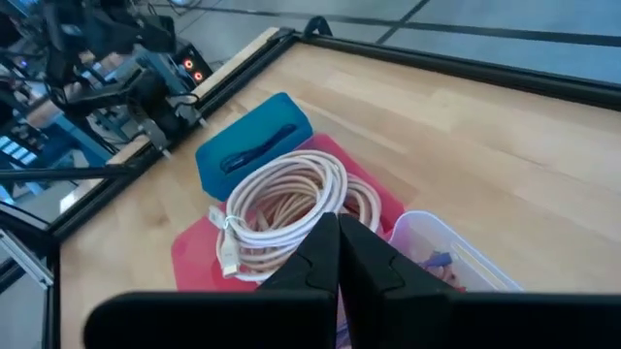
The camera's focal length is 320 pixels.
(1) camera to the plug at (230,254) distance pls
Solution: 317 millimeters
(2) How far is pixel (60,28) from me, looking through this camera?
Solution: 445 millimeters
(3) For this image, determine the depth of pixel (200,206).
Solution: 551 millimeters
(4) Tell me the distance from the viewpoint to pixel (260,259).
Solution: 315 millimeters
(5) Need to know if pixel (561,110) is further from the camera than pixel (408,255).
Solution: yes
(6) How far back from the lens is pixel (461,205)?
Solution: 351 millimeters
